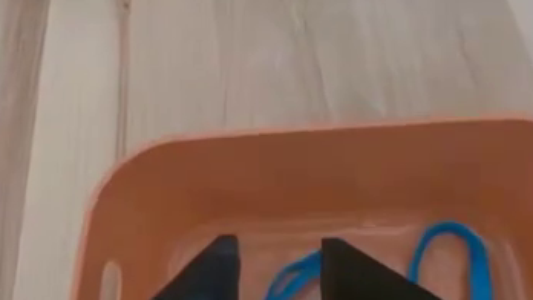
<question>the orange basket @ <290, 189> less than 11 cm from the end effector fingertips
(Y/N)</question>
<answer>Y</answer>
